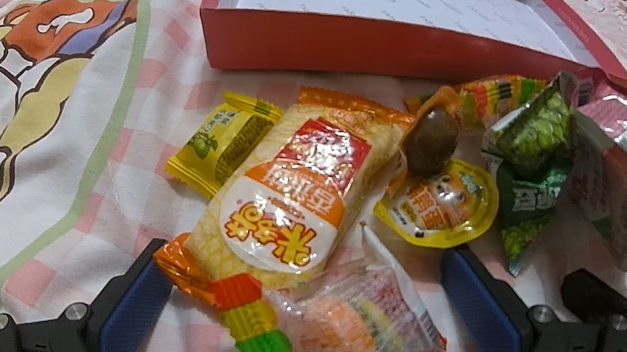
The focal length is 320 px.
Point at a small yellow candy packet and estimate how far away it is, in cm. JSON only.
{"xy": [225, 141], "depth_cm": 11.0}
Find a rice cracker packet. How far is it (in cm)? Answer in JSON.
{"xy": [290, 193], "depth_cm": 9.3}
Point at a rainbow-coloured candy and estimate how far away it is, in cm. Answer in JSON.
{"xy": [269, 350], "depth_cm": 5.9}
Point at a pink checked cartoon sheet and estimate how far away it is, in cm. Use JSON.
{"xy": [60, 120], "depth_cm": 11.5}
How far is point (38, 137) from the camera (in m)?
0.108
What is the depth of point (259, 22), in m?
0.127
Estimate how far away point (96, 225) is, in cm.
9.2
